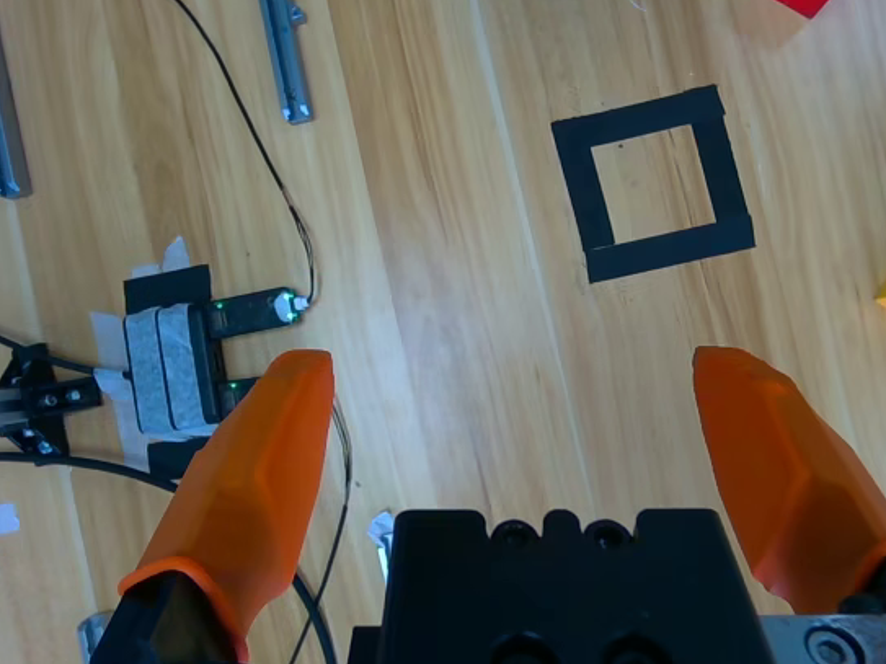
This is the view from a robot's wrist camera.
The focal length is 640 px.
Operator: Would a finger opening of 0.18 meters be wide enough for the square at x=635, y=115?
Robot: Yes
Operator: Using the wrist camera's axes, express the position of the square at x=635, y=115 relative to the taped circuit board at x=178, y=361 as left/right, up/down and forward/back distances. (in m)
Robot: Right 0.27 meters, then up 0.15 meters, then forward 0.01 meters
